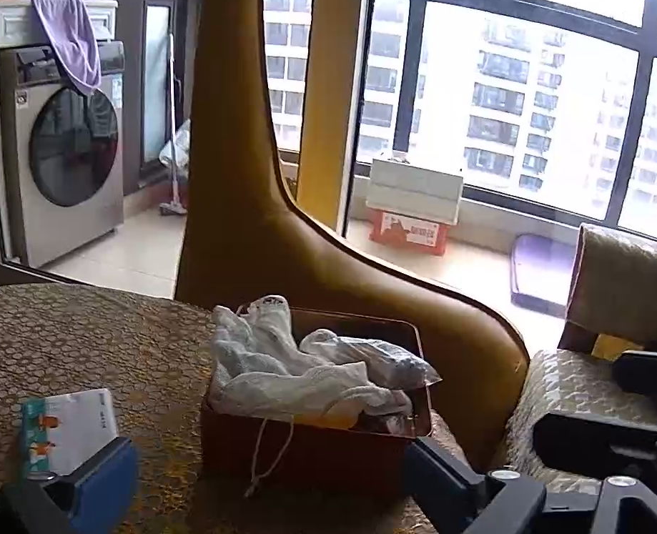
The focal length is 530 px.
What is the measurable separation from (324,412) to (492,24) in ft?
7.74

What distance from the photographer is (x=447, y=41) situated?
232.5 cm

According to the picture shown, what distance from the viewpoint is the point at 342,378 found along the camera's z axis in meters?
0.39

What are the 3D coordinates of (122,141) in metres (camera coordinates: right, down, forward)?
(-0.857, -0.549, 2.108)

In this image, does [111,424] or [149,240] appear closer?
[111,424]

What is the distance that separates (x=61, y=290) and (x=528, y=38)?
231.1 centimetres

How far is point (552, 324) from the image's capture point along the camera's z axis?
6.345 feet

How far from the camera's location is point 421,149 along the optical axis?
100.92 inches

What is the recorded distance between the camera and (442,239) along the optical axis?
7.740ft

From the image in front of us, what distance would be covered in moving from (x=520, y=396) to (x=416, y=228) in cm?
162.3

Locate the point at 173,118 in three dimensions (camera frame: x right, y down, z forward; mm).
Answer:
(-777, -775, 2592)

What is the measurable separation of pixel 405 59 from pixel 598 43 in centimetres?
94.0

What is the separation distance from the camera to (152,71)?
2348 millimetres

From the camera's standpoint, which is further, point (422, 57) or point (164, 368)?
point (422, 57)

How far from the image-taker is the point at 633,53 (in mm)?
2080

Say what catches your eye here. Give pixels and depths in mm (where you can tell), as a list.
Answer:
- tall yellow giraffe stool (250, 163): 862 mm
- red box (315, 450): 388 mm
- cushioned seat (567, 399)
- tissue pack (67, 432): 388 mm

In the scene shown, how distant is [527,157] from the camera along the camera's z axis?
243.3 cm
